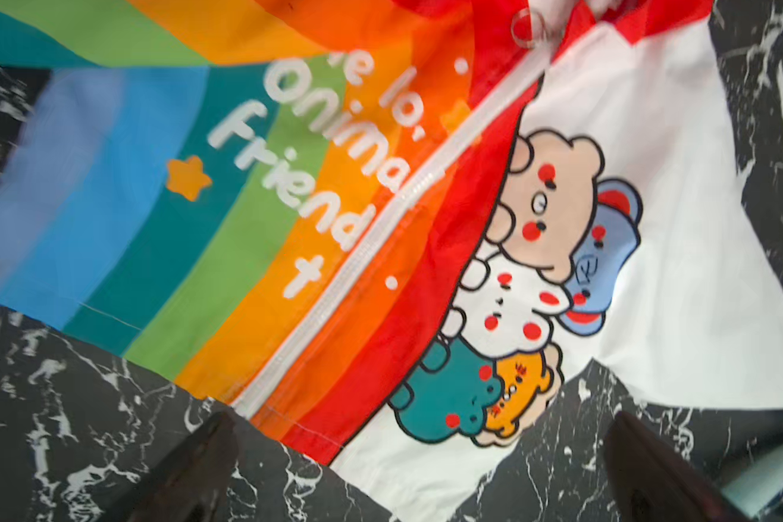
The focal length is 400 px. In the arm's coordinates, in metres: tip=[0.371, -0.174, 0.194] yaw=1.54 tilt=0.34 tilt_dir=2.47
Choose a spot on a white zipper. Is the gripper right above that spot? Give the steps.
White zipper: pixel (533, 65)
Spot straight below the gripper: (370, 241)
Error right in the image ≈ 0.100 m
Error up in the image ≈ 0.099 m
Image right, in the arm's axes = (cos(yaw), sin(yaw)) = (cos(1.54), sin(1.54)) = (0.031, 1.000)
Image up, in the arm's axes = (-sin(yaw), cos(yaw)) = (-1.000, 0.031)
Move = error right · image right + error up · image up = 0.100 · (0.031, 1.000) + 0.099 · (-1.000, 0.031) = (-0.096, 0.103) m
Goal = tip + move = (0.371, -0.174) + (-0.096, 0.103) = (0.275, -0.071) m
Length of the move = √((-0.096)² + 0.103²) = 0.141 m
Lined up (within 0.02 m)? 0.141 ≥ 0.02, so no
